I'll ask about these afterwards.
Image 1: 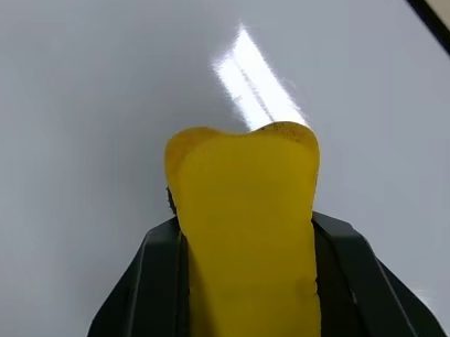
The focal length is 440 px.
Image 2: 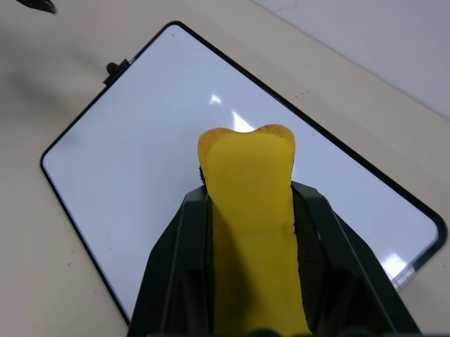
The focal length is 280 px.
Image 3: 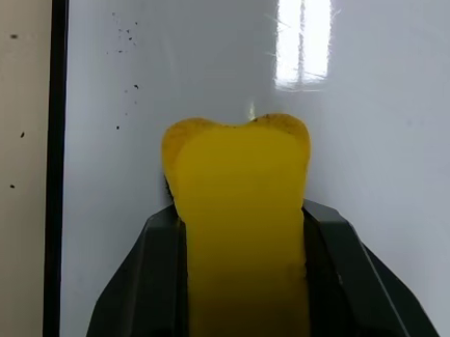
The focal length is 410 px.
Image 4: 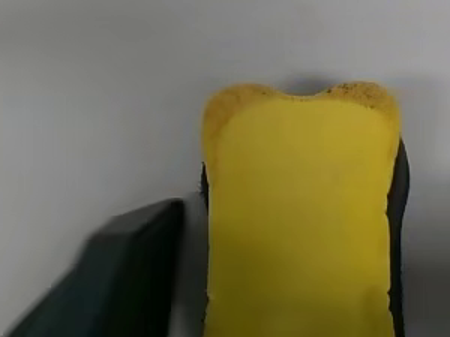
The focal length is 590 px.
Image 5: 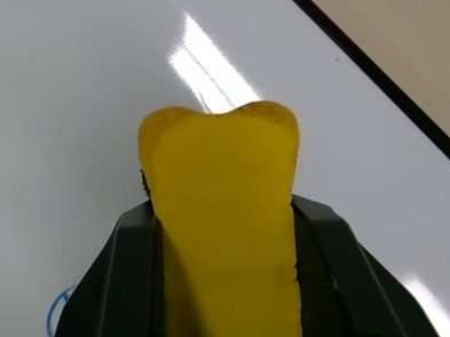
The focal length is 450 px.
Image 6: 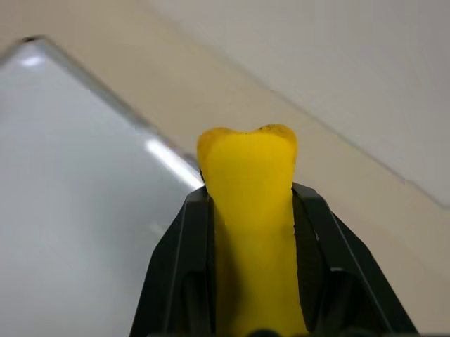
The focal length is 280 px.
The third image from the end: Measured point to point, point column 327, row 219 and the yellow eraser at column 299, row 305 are 1.4 cm apart.
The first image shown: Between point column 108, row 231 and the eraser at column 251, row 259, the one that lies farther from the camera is point column 108, row 231.
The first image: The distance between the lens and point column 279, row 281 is 8.0 cm.
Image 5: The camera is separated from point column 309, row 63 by 17.0 cm.
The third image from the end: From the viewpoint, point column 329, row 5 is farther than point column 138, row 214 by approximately 2.7 cm.
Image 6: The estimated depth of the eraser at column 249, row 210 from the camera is 8.0 cm.
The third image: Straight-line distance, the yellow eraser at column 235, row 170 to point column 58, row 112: 5.5 cm.
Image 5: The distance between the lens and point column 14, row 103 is 18.1 cm.
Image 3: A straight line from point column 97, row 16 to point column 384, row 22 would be 7.6 cm long.
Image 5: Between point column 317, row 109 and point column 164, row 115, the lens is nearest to point column 164, row 115.
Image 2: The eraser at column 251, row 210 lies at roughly 8.4 cm from the camera.
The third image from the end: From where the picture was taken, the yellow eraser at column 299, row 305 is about 8.5 cm away.
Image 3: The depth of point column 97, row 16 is 10.8 cm.
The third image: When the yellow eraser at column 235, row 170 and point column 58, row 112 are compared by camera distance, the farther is point column 58, row 112.
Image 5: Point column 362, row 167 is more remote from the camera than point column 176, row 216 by 7.7 cm.
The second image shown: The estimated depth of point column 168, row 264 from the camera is 6.4 cm.
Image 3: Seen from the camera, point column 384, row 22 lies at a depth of 11.2 cm.
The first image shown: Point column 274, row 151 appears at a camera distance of 8.9 cm.
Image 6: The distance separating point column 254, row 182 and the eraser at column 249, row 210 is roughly 0.8 cm.
